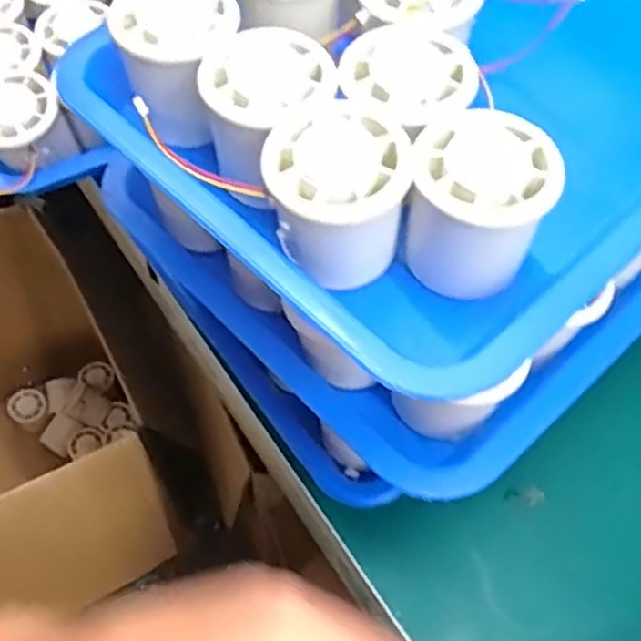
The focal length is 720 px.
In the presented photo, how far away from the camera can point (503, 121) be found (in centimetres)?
29.5

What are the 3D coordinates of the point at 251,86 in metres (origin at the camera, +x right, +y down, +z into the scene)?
(-0.029, -0.097, 0.307)

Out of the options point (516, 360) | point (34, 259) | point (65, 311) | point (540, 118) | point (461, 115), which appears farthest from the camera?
point (65, 311)

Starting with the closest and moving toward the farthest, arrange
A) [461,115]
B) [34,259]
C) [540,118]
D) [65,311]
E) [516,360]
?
[516,360], [461,115], [540,118], [34,259], [65,311]

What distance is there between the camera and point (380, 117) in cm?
29.3

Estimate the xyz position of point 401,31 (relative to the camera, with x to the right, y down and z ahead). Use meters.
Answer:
(0.035, -0.126, 0.327)

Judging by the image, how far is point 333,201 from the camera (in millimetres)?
272

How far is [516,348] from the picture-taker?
0.875 feet

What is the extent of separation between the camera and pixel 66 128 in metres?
0.481

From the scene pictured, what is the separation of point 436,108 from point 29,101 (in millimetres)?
291

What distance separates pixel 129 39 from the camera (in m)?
0.325

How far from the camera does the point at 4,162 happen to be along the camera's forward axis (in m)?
0.484

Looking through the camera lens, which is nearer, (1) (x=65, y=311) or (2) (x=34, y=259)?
(2) (x=34, y=259)

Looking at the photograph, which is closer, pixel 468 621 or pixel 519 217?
pixel 519 217

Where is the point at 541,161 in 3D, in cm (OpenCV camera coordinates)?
(8.5, -6.1, 28.5)

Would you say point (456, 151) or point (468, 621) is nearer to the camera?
point (456, 151)

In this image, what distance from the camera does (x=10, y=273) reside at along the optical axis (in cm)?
97.3

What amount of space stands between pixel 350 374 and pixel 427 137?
0.399 feet

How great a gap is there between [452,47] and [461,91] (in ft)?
0.091

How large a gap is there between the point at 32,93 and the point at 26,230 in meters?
0.511

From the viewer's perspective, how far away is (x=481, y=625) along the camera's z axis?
358mm

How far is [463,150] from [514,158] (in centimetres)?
2.0

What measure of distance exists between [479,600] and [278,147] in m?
0.246
